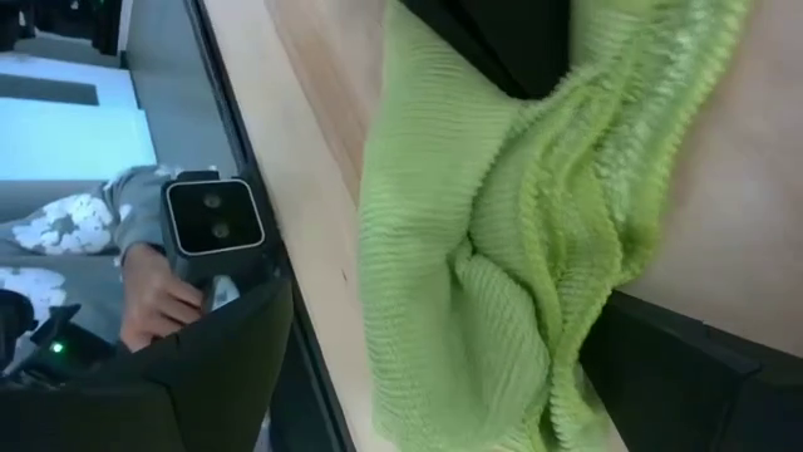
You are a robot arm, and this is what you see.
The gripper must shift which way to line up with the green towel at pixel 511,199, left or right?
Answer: Right
